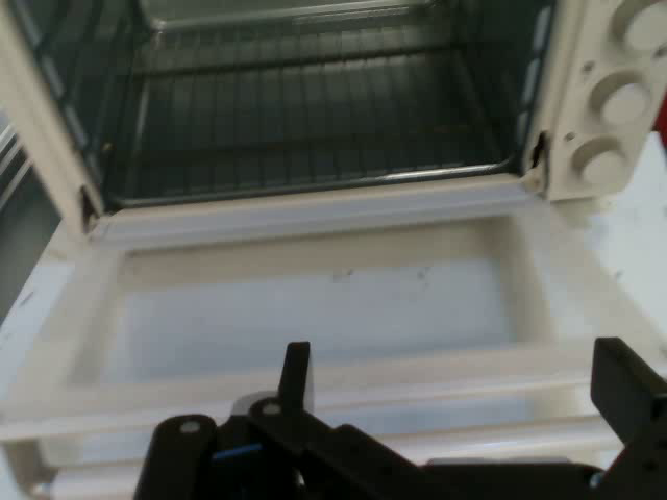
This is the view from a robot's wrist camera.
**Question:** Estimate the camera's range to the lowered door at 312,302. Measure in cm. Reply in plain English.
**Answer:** From where the picture was taken, the lowered door at 312,302 is about 53.7 cm away.

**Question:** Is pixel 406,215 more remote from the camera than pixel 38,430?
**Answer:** yes

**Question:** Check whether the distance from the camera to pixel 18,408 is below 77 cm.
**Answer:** yes

